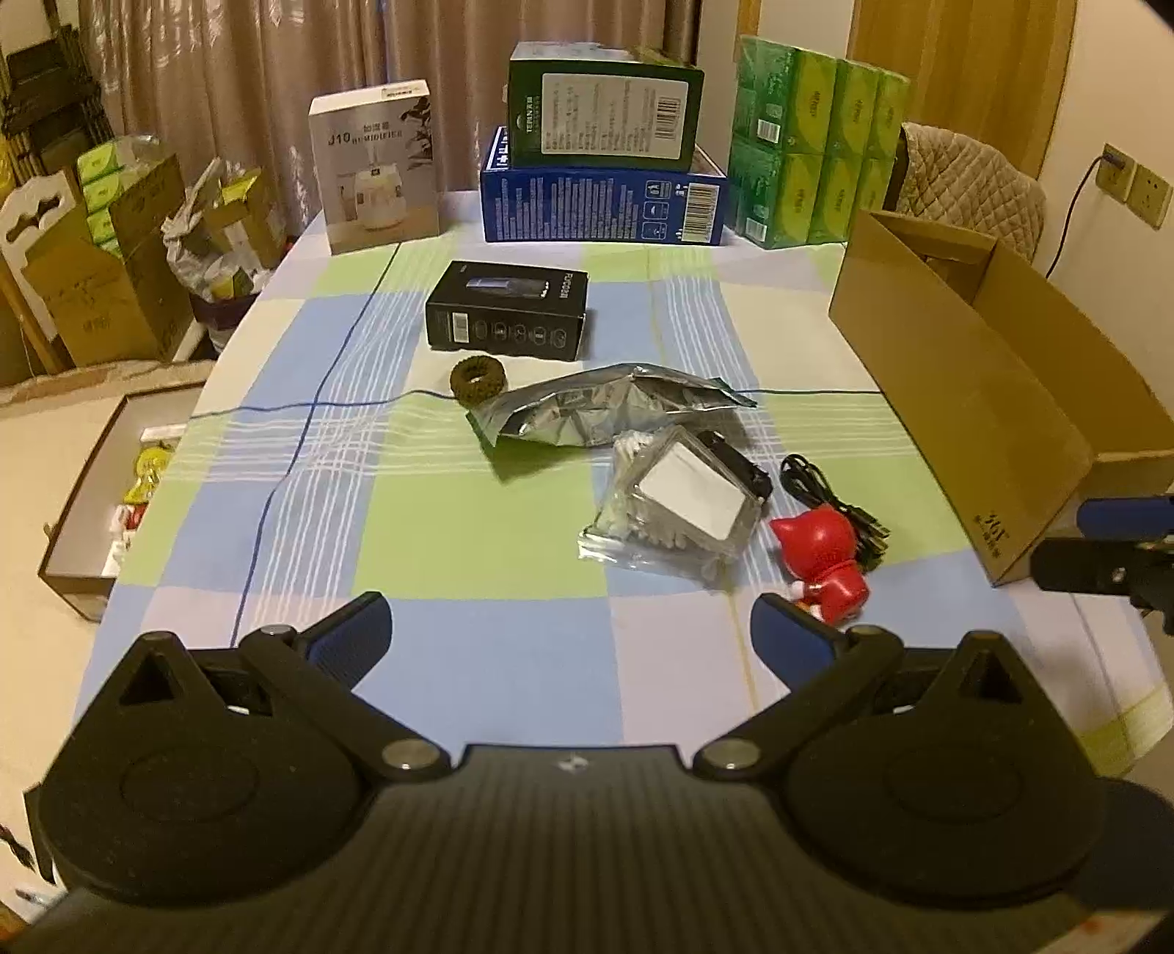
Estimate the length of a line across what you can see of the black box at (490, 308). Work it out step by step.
Physical span ≈ 12.9 cm
Edge pixels: (425, 303), (586, 317)
Span in the image = √((586 − 425)² + (317 − 303)²) = 162 px
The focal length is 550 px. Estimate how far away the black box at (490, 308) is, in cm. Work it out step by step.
Distance from the camera = focal length × physical span ÷ span in the image = 550 × 12.9 ÷ 162 = 43.8 cm
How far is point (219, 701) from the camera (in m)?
0.063
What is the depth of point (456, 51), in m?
1.146
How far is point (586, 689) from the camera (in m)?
0.264
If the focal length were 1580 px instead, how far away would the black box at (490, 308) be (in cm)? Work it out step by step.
Distance from the camera = focal length × physical span ÷ span in the image = 1580 × 12.9 ÷ 162 = 125.8 cm
